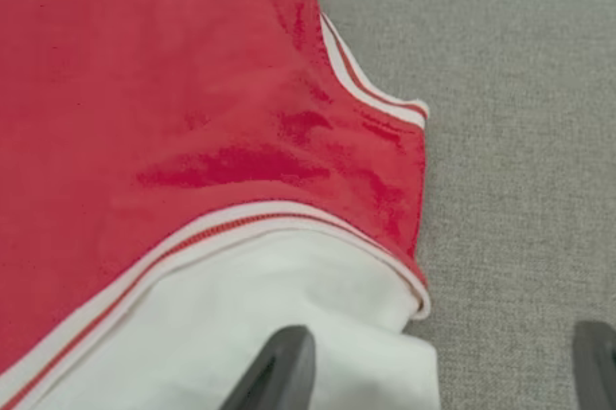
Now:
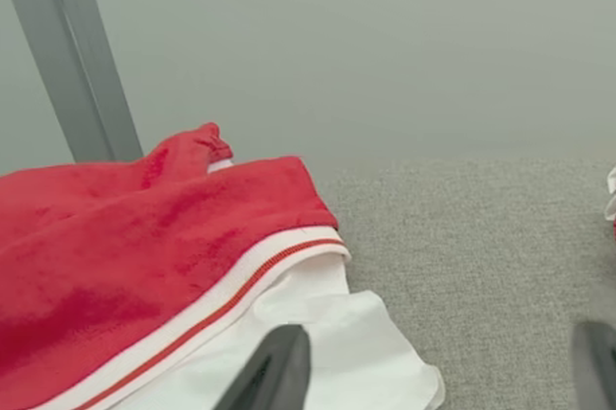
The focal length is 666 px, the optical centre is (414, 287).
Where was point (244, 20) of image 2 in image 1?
out of view
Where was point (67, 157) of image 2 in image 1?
out of view
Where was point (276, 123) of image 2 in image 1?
out of view
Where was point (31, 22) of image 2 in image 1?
out of view
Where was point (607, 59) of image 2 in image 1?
out of view
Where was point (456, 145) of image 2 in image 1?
out of view
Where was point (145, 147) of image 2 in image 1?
out of view
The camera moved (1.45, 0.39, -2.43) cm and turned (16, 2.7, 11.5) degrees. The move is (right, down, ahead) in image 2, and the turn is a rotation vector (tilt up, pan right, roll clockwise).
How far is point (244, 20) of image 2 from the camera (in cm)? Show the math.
Same point in image 1: out of view, so can't triangulate
Depth by eye ~ 62.2 cm
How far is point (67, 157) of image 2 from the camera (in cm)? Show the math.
Same point in image 1: out of view, so can't triangulate
Depth by eye ~ 68.5 cm
